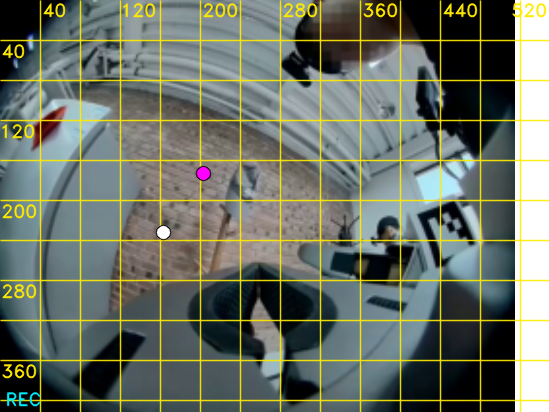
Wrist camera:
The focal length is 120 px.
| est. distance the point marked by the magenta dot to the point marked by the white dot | 50.2 cm |
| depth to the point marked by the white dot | 64.5 cm |
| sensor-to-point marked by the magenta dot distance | 86.6 cm |
